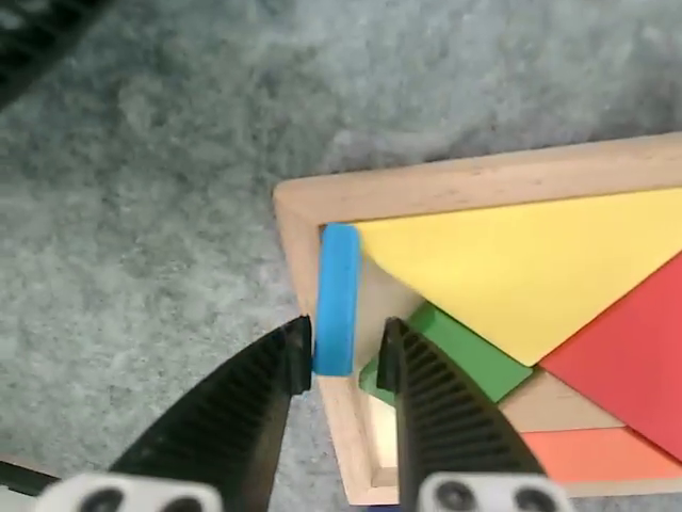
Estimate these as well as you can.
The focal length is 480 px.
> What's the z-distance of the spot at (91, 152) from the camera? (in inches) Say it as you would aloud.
five inches
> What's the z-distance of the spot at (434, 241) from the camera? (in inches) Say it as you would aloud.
five inches
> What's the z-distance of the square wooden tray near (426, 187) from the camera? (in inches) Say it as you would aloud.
four inches
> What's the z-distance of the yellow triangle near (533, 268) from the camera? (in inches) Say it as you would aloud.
five inches
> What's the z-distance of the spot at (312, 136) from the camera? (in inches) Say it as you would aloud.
five inches
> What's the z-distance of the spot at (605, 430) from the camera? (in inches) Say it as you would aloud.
six inches
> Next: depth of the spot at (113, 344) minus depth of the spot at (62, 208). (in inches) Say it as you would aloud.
one inch
